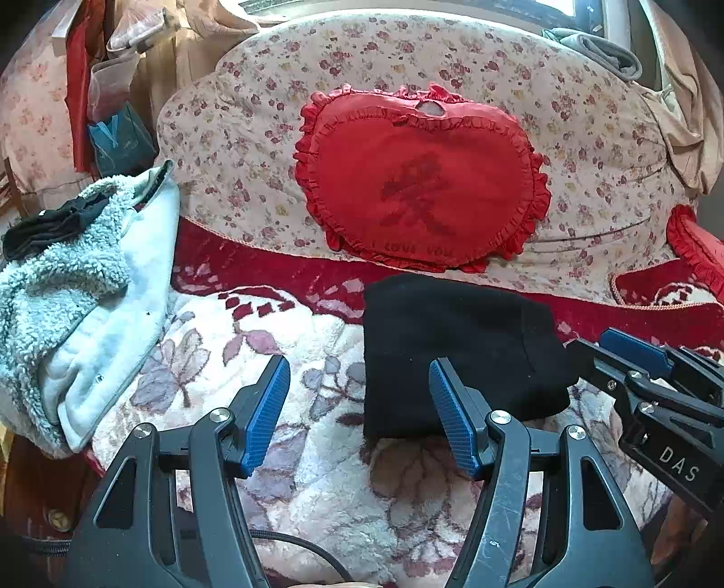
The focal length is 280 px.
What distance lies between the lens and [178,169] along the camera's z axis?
0.60 meters

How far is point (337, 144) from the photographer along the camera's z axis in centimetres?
38.4

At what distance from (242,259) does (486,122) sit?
1.447ft

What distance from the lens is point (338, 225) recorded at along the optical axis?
1.510ft

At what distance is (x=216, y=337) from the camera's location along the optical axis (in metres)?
0.31

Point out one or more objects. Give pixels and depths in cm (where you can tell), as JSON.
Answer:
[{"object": "red heart-shaped pillow", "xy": [420, 181], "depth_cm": 37.9}, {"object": "black pants", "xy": [456, 348], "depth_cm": 23.4}, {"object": "pale fleece garment", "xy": [82, 299]}, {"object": "floral quilt", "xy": [254, 149], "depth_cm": 52.4}]

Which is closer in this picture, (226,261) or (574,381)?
(574,381)

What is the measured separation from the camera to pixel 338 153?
38.8 cm

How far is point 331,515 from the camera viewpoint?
0.586ft

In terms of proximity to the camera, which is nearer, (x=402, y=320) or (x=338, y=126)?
(x=402, y=320)

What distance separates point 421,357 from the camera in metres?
0.22

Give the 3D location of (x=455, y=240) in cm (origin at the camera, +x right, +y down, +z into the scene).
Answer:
(15.6, -9.1, 42.4)

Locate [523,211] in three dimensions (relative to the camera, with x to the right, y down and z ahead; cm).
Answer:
(27.2, -14.1, 38.6)

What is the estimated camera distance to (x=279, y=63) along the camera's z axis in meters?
0.45

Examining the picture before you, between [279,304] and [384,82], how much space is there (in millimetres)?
473

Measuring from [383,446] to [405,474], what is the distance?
0.105ft

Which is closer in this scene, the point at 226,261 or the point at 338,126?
the point at 338,126

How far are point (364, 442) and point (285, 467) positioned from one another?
7.3 centimetres
